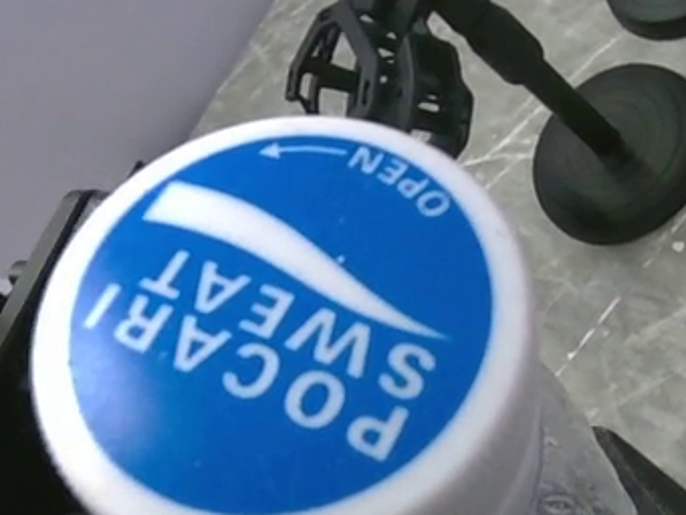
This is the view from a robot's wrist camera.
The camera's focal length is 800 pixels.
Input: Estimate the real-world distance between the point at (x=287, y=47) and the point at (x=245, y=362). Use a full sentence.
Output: A straight line from the point at (x=287, y=47) to the point at (x=245, y=362) would be 28 inches long.
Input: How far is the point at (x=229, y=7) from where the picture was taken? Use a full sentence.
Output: The image puts the point at (x=229, y=7) at a depth of 33 inches.
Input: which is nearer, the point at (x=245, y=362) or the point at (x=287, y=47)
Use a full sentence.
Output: Of the point at (x=245, y=362) and the point at (x=287, y=47), the camera is closer to the point at (x=245, y=362).
